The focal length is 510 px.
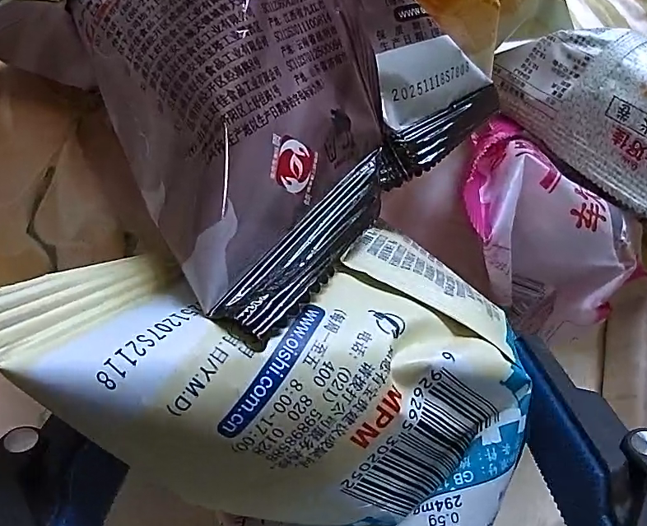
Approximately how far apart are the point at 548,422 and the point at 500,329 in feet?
0.067

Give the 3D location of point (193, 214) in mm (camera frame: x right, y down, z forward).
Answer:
(-20, -7, 78)

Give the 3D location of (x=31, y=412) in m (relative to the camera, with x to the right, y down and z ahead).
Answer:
(-0.076, 0.041, 0.114)

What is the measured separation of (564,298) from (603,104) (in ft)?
0.235

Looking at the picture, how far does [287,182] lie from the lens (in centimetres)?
8.4

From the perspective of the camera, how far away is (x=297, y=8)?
0.090 metres

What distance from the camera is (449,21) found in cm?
14.8

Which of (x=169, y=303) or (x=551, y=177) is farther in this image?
(x=551, y=177)

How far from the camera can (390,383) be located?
75mm

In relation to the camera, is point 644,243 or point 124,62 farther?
point 644,243

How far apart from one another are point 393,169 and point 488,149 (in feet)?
0.179

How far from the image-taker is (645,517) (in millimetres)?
54

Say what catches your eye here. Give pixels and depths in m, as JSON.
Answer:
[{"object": "dark brown bag", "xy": [239, 81], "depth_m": 0.081}]

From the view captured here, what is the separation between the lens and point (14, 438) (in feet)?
0.235

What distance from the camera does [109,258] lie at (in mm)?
130

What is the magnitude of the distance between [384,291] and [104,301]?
0.046m

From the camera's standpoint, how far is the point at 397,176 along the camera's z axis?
0.361 feet

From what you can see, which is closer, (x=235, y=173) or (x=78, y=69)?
(x=235, y=173)
